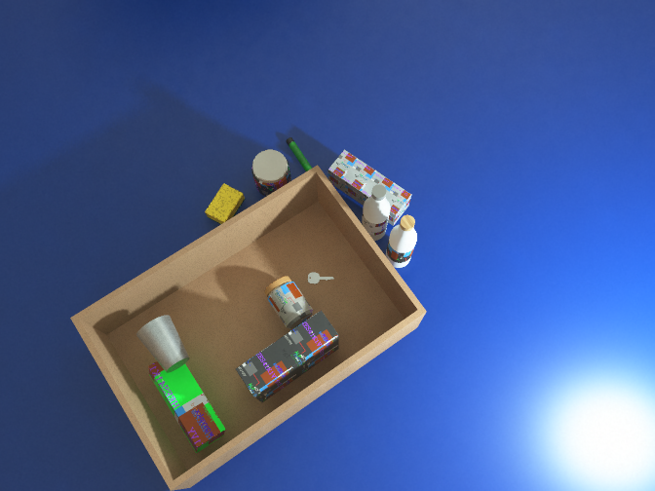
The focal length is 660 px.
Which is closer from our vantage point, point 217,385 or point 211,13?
point 217,385

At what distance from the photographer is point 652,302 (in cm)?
150.9

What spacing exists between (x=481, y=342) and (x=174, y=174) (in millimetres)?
840

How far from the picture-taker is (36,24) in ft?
5.826

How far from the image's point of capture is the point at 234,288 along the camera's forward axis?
1.535m

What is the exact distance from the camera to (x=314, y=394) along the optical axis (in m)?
1.352

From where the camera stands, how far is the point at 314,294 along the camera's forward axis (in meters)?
1.527

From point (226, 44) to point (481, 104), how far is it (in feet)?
2.261

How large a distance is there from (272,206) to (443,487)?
0.709 m

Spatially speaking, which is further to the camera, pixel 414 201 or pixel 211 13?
pixel 211 13

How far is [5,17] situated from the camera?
1785 millimetres

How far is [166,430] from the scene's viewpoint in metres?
1.438

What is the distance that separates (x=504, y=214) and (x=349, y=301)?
437 mm

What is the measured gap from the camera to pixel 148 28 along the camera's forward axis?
5.799 feet

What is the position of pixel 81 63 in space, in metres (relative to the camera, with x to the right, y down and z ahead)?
(-0.638, -0.472, 1.736)

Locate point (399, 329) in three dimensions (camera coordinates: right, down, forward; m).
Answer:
(0.146, 0.171, 1.329)
